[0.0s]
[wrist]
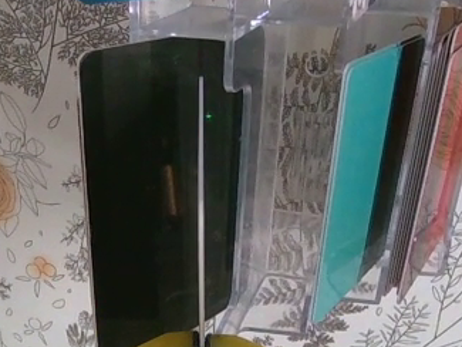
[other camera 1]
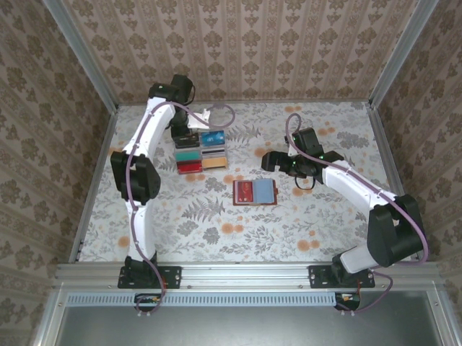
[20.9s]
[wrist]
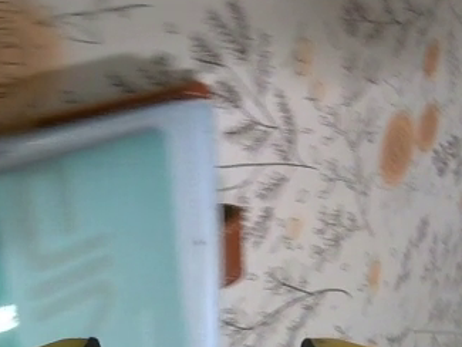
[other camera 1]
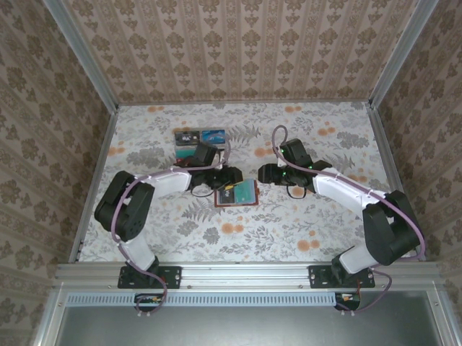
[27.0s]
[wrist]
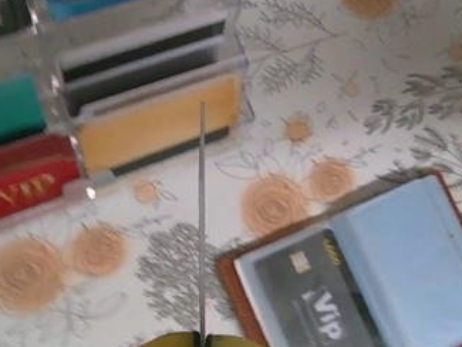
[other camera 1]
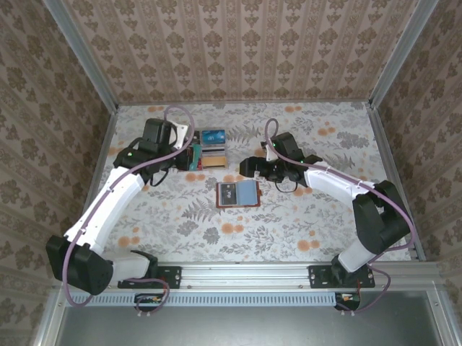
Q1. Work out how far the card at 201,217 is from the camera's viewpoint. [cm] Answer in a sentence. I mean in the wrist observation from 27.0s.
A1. The camera is 32 cm from the card at 201,217.

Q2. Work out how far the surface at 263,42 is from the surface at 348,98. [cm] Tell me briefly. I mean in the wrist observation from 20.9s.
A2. Approximately 7 cm.

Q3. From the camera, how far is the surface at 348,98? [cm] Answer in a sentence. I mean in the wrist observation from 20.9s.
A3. It's roughly 24 cm from the lens.

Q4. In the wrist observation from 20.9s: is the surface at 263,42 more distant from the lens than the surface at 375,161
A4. no

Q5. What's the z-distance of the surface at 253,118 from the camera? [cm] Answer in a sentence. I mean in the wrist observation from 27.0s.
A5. It's roughly 34 cm from the lens.

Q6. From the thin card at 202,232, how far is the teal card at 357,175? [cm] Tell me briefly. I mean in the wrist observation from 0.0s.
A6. Around 5 cm, point to point.

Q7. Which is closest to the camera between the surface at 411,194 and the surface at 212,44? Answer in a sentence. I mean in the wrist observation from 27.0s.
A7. The surface at 212,44 is closest.

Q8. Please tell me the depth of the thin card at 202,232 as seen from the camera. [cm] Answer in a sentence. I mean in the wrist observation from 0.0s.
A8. It's 15 cm away.

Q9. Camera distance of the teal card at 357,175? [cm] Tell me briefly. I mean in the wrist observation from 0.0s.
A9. Depth: 17 cm.

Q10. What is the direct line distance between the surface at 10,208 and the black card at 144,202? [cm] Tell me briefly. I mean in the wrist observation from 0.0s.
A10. Approximately 17 cm.

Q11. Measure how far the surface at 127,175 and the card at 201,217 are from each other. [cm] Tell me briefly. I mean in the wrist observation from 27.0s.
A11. Straight line: 5 cm.

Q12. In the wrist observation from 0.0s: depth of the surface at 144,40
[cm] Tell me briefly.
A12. Maybe 12 cm.

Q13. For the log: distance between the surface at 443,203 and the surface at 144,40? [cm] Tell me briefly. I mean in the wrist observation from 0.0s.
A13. approx 13 cm

